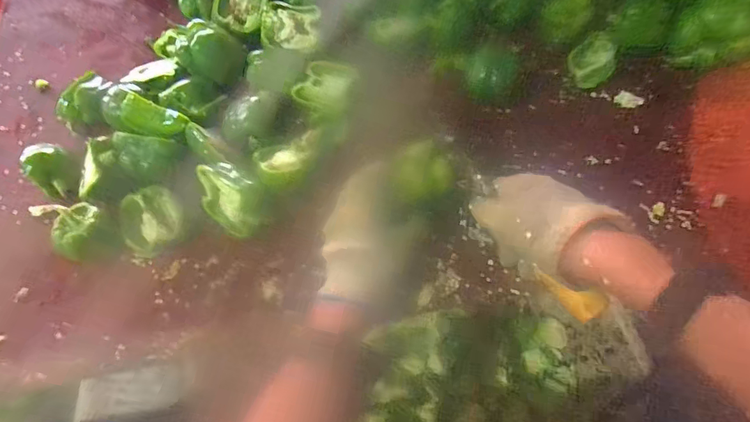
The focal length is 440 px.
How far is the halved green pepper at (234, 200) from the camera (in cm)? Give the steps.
Opposite edges: (229, 163), (230, 235)
True size ≈ 7.7 cm
Size in the image = √((230 − 229)² + (235 − 163)²) = 72 px
Distance from the camera = focal length × true size ÷ size in the image = 440 × 7.7 ÷ 72 = 47.1 cm
